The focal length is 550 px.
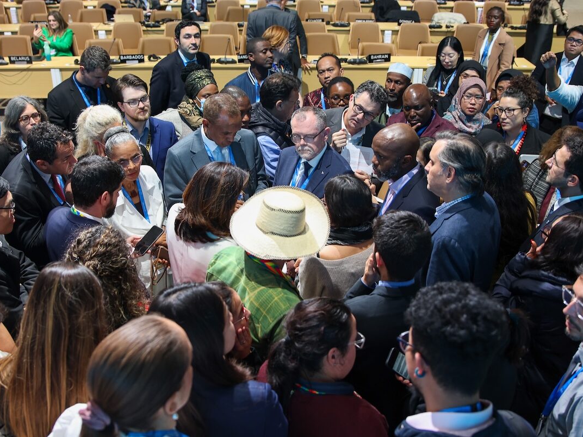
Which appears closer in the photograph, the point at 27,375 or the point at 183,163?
the point at 27,375

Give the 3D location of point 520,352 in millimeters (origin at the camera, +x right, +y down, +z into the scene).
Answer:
(799, 468, 1925)

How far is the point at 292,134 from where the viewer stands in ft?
11.7

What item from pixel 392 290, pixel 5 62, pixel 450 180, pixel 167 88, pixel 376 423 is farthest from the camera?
pixel 5 62

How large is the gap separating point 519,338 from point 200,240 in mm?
1380

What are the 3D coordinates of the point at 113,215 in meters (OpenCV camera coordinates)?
(-1.00, -0.02, 3.11)

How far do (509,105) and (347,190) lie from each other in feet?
6.78

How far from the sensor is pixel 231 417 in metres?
1.62

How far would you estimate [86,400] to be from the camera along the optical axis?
1.81 metres

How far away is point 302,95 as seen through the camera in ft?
23.9

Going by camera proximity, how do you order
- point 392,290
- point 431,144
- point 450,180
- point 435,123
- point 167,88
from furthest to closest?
point 167,88, point 435,123, point 431,144, point 450,180, point 392,290

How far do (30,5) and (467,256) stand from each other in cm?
986

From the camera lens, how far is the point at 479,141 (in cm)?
400

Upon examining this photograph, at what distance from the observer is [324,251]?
2.57 m

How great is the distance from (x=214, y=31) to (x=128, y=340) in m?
8.28

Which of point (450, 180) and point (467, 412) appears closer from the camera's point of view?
point (467, 412)

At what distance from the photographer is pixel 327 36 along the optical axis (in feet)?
27.5

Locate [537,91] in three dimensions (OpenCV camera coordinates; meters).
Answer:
(1.93, -1.00, 4.33)

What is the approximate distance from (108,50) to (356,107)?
5.44 metres

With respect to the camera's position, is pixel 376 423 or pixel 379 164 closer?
pixel 376 423

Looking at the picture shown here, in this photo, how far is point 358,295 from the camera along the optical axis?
2.36 m

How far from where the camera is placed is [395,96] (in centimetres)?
504

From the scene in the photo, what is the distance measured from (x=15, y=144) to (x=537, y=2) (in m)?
6.68
